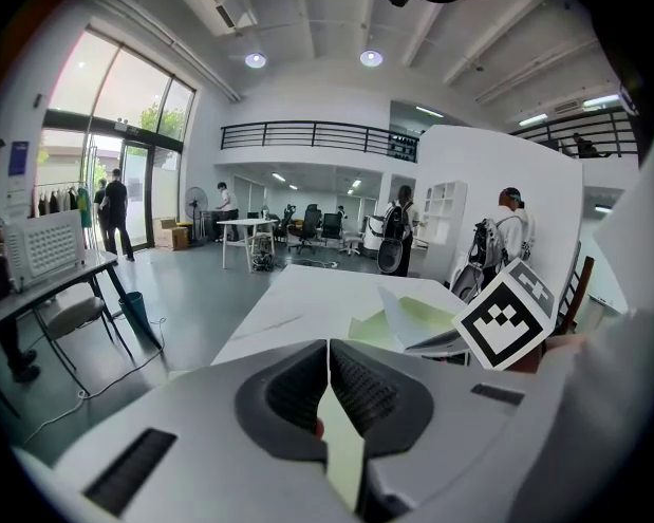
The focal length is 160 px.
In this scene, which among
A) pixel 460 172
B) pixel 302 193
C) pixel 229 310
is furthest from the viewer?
pixel 302 193

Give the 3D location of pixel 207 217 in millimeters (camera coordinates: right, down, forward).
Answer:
(-3936, -1460, 4484)

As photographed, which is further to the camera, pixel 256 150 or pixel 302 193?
pixel 302 193

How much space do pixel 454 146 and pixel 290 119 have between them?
5.25 meters

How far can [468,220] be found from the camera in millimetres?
2551

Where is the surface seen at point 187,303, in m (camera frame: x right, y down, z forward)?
(-1.798, 0.546, 1.654)

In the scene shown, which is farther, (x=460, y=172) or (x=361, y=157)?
(x=361, y=157)

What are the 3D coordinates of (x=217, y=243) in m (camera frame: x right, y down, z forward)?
(-3.573, -0.582, 4.617)

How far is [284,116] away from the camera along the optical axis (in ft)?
14.63

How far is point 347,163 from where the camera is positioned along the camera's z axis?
190.11 inches

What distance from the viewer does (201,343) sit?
117.5 cm

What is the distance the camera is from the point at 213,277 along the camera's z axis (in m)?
2.44

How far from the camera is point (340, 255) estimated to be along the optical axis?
182.49 inches

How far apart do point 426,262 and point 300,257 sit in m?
2.93

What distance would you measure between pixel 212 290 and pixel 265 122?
5938mm

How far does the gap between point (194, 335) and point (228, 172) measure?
6829mm

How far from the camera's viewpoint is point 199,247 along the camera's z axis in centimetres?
398.9

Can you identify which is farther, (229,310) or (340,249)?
(340,249)

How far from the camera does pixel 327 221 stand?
4935 mm

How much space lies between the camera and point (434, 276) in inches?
122.82

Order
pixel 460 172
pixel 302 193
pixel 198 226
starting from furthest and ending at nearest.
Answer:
pixel 302 193, pixel 198 226, pixel 460 172

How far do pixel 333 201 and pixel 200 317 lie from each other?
25.256 feet

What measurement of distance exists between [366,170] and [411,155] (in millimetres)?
1870
